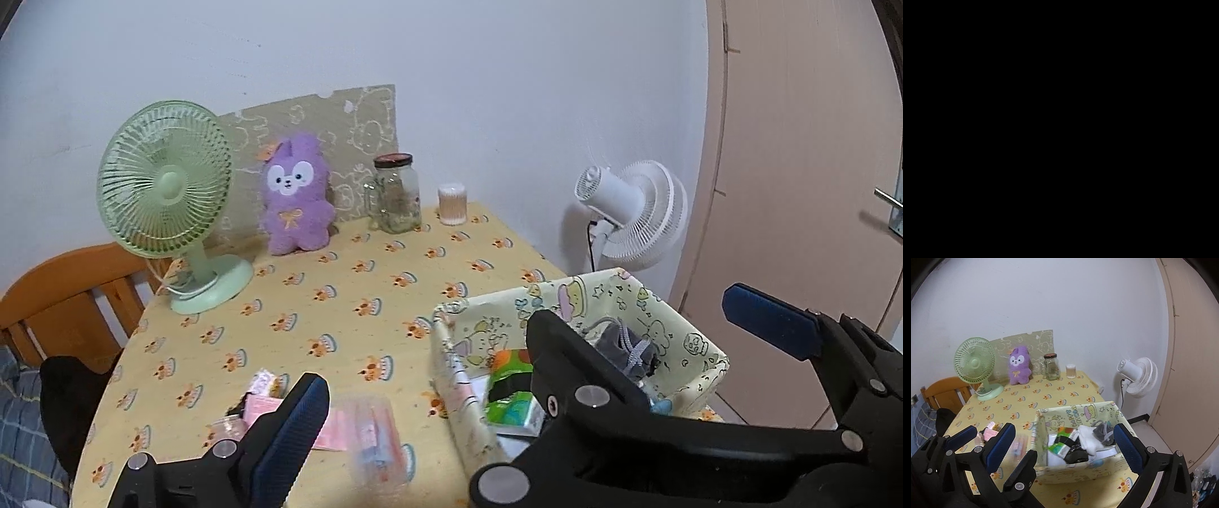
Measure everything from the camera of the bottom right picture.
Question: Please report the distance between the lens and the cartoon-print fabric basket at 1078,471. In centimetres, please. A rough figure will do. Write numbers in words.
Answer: Sixteen centimetres

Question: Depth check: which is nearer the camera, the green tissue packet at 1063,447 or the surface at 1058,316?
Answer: The green tissue packet at 1063,447

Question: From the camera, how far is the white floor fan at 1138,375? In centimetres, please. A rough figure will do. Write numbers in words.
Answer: Sixty-three centimetres

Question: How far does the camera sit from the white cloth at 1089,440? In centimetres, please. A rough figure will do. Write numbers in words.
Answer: Twenty-four centimetres

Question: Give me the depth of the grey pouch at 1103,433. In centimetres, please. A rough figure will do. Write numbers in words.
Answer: Twenty-three centimetres

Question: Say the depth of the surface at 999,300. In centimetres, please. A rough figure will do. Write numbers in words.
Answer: Forty-eight centimetres

